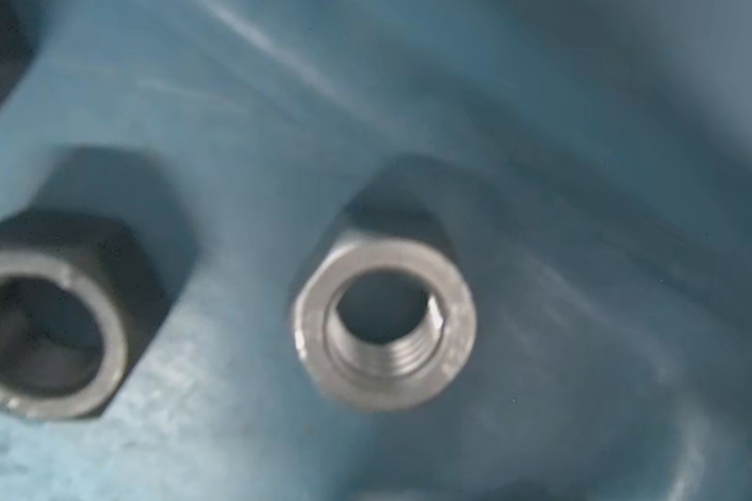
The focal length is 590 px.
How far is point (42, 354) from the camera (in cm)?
8.5
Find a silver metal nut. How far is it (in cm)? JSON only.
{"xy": [379, 369], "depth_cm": 9.0}
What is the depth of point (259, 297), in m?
0.092
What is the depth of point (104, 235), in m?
0.082
